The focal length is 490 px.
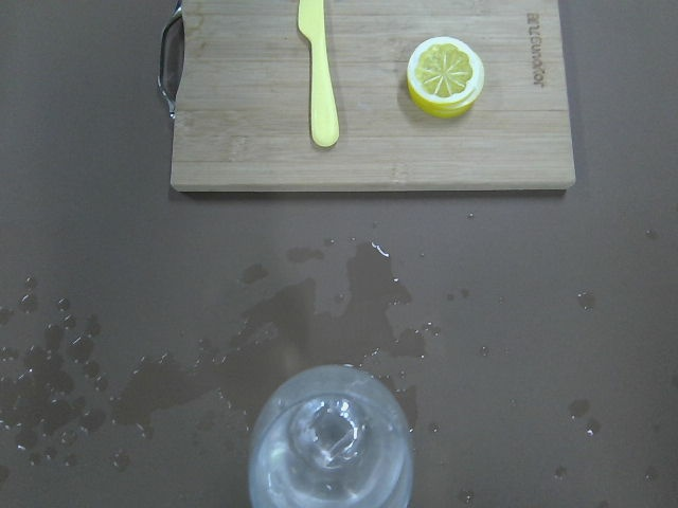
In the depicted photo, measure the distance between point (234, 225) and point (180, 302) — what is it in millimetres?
75

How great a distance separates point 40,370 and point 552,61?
0.49m

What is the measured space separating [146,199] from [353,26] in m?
0.23

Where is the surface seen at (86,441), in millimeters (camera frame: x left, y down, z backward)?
(194, 145, -373)

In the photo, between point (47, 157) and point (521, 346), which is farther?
point (47, 157)

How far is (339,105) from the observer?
40.8cm

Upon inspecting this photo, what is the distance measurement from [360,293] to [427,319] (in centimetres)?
5.7

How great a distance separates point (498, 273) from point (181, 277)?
0.26 metres

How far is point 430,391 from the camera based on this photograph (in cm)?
38.2

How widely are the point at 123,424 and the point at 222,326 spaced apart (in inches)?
4.12

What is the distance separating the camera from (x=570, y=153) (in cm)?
40.2

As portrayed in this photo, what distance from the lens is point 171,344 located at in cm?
38.8

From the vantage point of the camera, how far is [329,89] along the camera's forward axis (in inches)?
15.83

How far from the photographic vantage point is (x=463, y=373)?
38.5 cm

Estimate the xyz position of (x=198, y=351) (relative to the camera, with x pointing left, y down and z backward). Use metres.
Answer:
(0.112, 0.079, -0.387)

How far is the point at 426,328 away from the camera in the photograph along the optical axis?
391 mm

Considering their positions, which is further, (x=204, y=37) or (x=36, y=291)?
(x=204, y=37)

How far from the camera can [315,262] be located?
0.40 meters

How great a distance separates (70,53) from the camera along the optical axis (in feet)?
1.42

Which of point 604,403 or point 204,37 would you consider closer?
point 604,403

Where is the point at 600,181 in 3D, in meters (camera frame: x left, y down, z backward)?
(-0.220, -0.060, -0.415)
